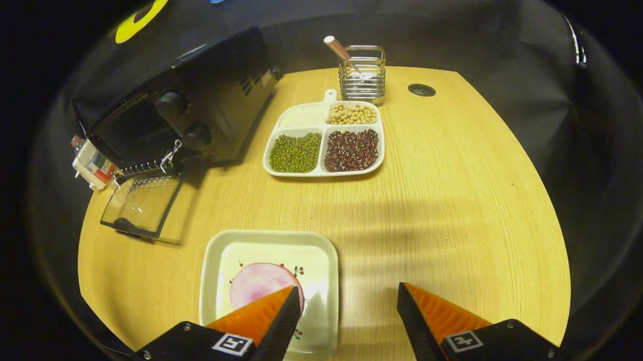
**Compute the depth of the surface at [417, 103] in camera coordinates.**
32.4 cm

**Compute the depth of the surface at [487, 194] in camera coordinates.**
19.9 cm

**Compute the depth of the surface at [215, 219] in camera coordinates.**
25.1 cm

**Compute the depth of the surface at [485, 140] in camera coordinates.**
25.1 cm

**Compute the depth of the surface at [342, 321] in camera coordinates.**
15.1 cm

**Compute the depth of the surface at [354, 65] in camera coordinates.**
29.3 cm

